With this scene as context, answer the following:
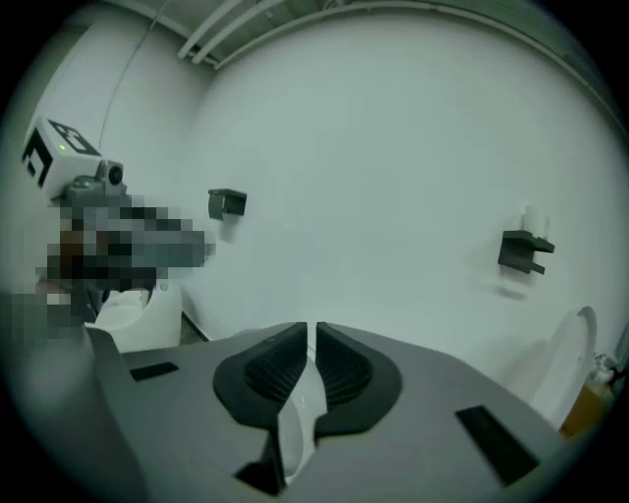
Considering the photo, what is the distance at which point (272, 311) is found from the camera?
0.61 meters

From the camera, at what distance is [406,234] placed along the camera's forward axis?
0.40 metres

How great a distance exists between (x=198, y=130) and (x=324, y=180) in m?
1.39

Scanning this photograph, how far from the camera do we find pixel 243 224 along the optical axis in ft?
2.15

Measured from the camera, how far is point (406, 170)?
0.38m

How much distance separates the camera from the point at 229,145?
2.276 feet

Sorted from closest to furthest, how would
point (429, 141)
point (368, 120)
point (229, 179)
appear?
point (429, 141), point (368, 120), point (229, 179)

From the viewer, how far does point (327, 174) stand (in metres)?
0.48

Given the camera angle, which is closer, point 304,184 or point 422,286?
point 422,286

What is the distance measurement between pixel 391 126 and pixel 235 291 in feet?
3.21

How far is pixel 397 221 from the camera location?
408 millimetres

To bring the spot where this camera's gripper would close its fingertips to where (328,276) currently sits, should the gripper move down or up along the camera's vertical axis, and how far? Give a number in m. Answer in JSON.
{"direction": "down", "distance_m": 0.047}

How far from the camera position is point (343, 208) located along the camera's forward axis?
47.1 centimetres

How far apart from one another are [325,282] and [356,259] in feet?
0.44

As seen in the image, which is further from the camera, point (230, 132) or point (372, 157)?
point (230, 132)

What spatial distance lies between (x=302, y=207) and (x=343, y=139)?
29.1 cm

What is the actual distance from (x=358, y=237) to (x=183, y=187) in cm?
143.5

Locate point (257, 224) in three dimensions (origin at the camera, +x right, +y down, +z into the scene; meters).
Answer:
(-0.244, -0.101, 0.618)

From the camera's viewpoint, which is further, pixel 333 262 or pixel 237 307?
pixel 237 307

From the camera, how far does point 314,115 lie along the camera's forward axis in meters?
0.48

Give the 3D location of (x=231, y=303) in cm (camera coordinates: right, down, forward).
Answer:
(-45.3, 30.4, 72.4)

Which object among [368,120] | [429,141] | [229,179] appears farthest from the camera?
[229,179]

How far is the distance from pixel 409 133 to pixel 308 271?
1.948ft

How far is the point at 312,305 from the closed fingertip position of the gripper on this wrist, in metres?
0.46

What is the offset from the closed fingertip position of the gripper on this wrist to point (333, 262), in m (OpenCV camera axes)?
(0.073, -0.002, 0.387)

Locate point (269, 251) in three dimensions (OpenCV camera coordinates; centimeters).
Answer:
(-18.3, 1.4, 59.6)

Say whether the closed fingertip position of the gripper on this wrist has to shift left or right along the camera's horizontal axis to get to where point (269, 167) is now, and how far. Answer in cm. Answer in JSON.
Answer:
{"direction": "left", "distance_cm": 18.4}
